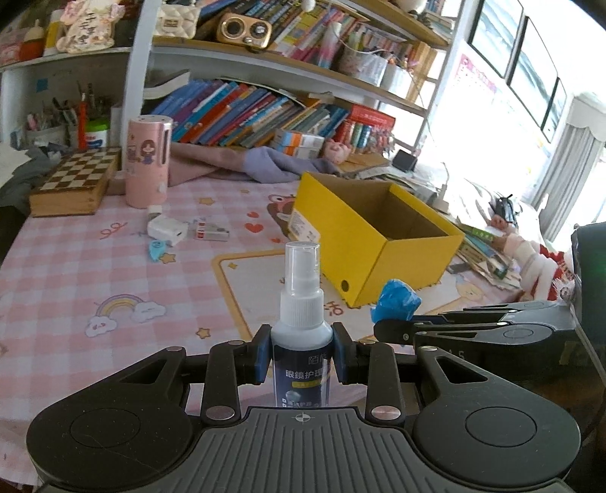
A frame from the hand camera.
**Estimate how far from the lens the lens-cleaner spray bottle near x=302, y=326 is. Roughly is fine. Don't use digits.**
Twelve centimetres

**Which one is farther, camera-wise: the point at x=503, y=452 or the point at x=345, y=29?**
The point at x=345, y=29

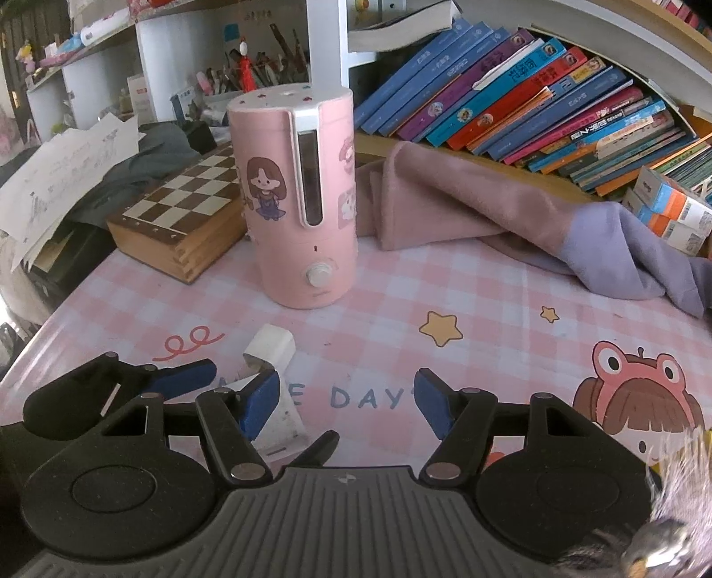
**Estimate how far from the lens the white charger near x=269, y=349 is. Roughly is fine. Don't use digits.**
Twenty-two centimetres

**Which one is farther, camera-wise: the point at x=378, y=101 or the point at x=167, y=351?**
The point at x=378, y=101

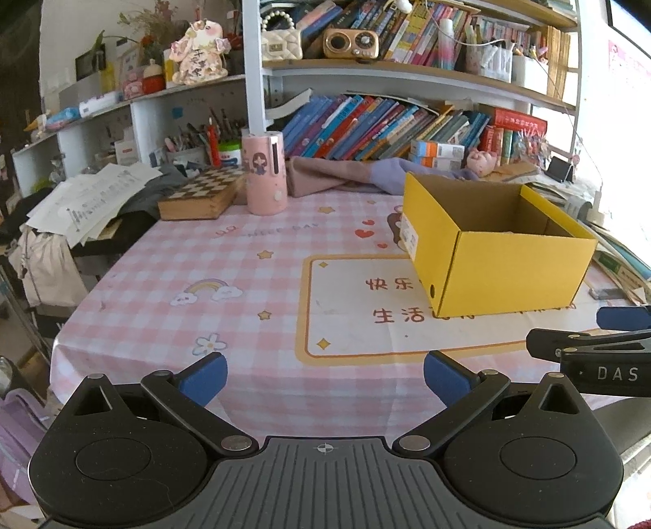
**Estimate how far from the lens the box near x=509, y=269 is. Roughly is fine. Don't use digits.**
Thirty-one centimetres

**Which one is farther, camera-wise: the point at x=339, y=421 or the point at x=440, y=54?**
The point at x=440, y=54

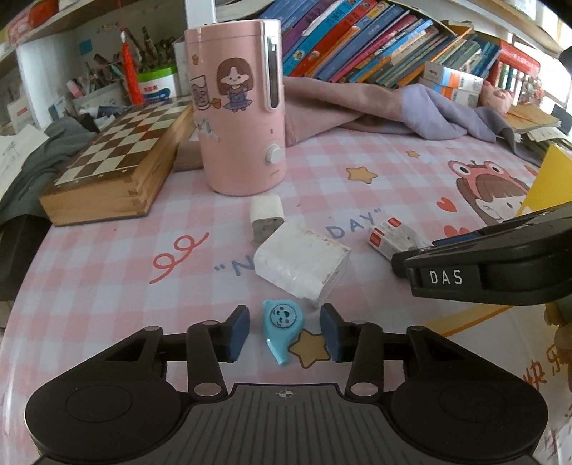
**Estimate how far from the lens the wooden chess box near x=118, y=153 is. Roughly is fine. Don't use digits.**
Twenty-four centimetres

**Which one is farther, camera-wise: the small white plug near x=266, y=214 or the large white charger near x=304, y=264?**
The small white plug

